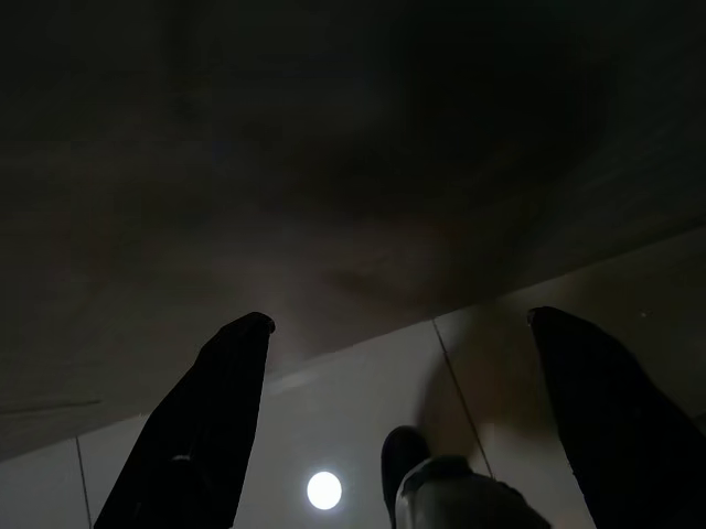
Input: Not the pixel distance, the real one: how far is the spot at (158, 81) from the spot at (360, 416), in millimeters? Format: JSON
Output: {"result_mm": 623}
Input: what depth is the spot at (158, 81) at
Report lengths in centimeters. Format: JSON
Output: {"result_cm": 7.2}
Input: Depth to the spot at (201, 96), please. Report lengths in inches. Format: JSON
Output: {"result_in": 3.1}
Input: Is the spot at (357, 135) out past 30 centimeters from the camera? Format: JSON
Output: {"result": false}
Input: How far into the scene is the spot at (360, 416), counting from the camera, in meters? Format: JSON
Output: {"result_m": 0.642}
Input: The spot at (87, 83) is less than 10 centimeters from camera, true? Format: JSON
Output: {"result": true}
